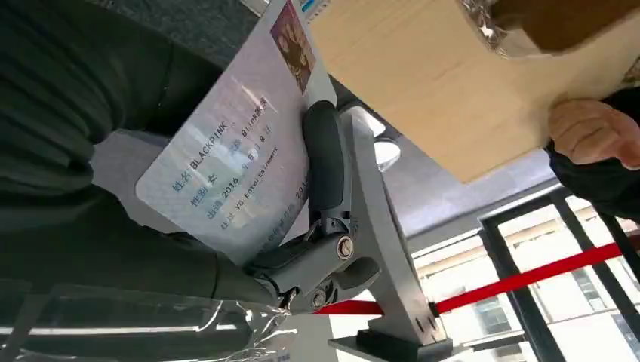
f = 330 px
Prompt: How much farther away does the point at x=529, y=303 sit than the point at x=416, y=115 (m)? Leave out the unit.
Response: 2.53

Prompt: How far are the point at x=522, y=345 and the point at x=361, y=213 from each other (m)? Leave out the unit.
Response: 2.63

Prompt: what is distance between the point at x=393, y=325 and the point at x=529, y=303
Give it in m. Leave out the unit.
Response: 2.51

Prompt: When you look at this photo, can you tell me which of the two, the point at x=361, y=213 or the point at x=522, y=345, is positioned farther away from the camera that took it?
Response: point at x=522, y=345

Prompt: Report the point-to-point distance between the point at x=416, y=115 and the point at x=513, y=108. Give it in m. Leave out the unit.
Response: 0.13

